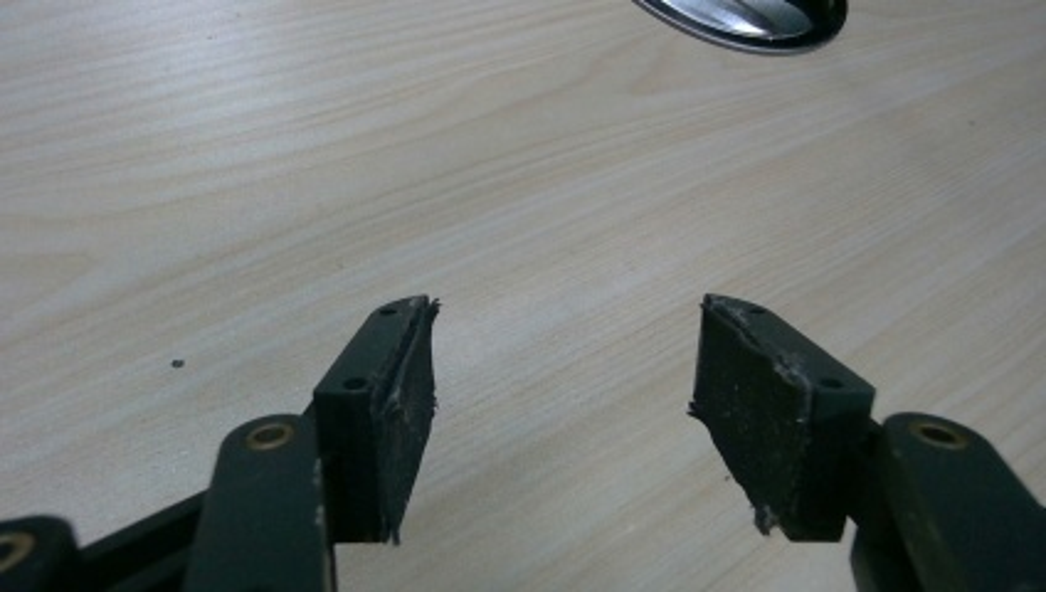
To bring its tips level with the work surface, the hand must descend 5 cm.
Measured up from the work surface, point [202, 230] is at 0 cm.
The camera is 15 cm above the work surface.
